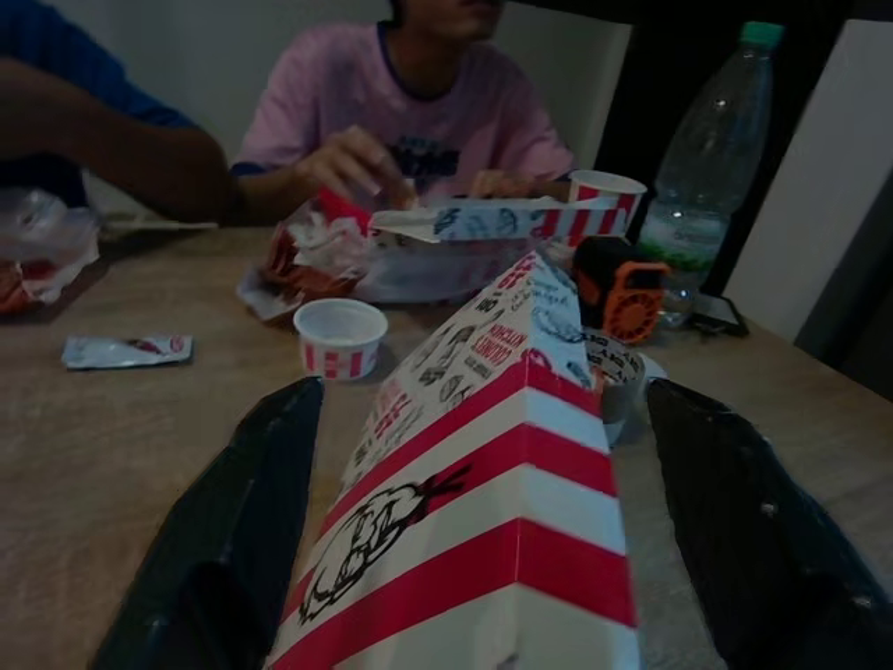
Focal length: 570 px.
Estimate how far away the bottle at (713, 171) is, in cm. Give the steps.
Physical span ≈ 8.5 cm
Edge pixels: (667, 150), (748, 187)
Apparent span = √((748 - 667)² + (187 - 150)²) = 89 px
Distance = focal length · physical span / apparent span = 570 · 8.5 / 89 = 54.4 cm
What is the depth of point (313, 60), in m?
0.77
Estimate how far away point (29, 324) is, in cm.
42.0
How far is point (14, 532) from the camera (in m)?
0.27
